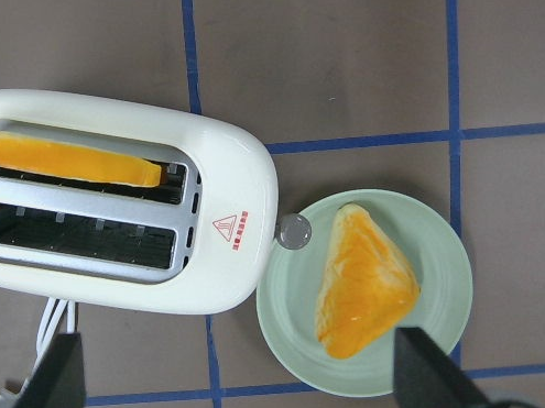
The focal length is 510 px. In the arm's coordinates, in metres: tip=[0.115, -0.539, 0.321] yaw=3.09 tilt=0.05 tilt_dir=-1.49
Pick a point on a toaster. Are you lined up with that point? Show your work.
Toaster: at (178, 246)
Going straight down, the gripper lands at: (219, 234)
Error right in the image ~ -0.026 m
Error up in the image ~ -0.008 m
Image right, in the arm's axes = (cos(yaw), sin(yaw)) = (cos(3.09), sin(3.09)) = (-0.999, 0.052)
Image up, in the arm's axes = (-sin(yaw), cos(yaw)) = (-0.052, -0.999)
Move = error right * image right + error up * image up = -0.026 * (-0.999, 0.052) + (-0.008) * (-0.052, -0.999) = (0.026, 0.007) m
Target = tip + move = (0.115, -0.539) + (0.026, 0.007) = (0.141, -0.532) m
Length of the move = sqrt(0.026**2 + 0.007**2) = 0.027 m
Lined up (within 0.02 m)? 0.027 >= 0.02, so no
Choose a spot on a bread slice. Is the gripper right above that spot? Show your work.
Bread slice: at (369, 290)
Going straight down, the gripper lands at: (219, 234)
Error right in the image ~ 0.131 m
Error up in the image ~ -0.078 m
Image right, in the arm's axes = (cos(yaw), sin(yaw)) = (cos(3.09), sin(3.09)) = (-0.999, 0.052)
Image up, in the arm's axes = (-sin(yaw), cos(yaw)) = (-0.052, -0.999)
Move = error right * image right + error up * image up = 0.131 * (-0.999, 0.052) + (-0.078) * (-0.052, -0.999) = (-0.127, 0.085) m
Target = tip + move = (0.115, -0.539) + (-0.127, 0.085) = (-0.012, -0.454) m
Length of the move = sqrt((-0.127)**2 + 0.085**2) = 0.153 m
Lined up (within 0.02 m)? 0.153 >= 0.02, so no
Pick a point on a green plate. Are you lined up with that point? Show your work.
Green plate: at (286, 296)
Going straight down, the gripper lands at: (219, 234)
Error right in the image ~ 0.068 m
Error up in the image ~ -0.098 m
Image right, in the arm's axes = (cos(yaw), sin(yaw)) = (cos(3.09), sin(3.09)) = (-0.999, 0.052)
Image up, in the arm's axes = (-sin(yaw), cos(yaw)) = (-0.052, -0.999)
Move = error right * image right + error up * image up = 0.068 * (-0.999, 0.052) + (-0.098) * (-0.052, -0.999) = (-0.063, 0.101) m
Target = tip + move = (0.115, -0.539) + (-0.063, 0.101) = (0.052, -0.438) m
Length of the move = sqrt((-0.063)**2 + 0.101**2) = 0.119 m
Lined up (within 0.02 m)? 0.119 >= 0.02, so no
